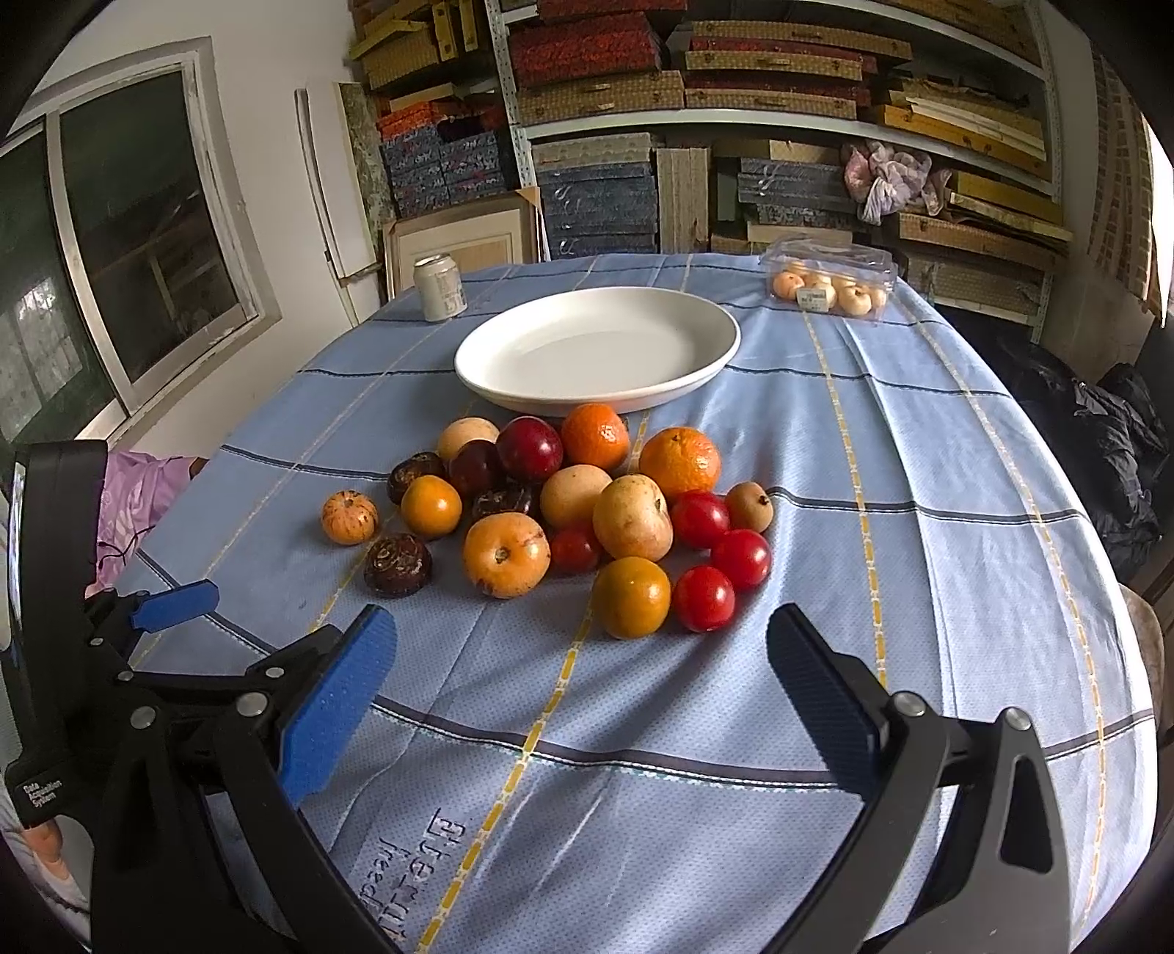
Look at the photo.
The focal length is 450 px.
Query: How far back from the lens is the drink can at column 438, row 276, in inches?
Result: 21.3
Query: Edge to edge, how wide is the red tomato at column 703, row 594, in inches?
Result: 1.1
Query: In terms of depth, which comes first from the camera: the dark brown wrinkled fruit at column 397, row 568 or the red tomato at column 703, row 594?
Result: red tomato
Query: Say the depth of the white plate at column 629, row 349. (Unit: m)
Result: 0.414
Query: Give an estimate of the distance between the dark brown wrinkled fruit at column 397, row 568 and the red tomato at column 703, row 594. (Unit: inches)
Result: 6.4
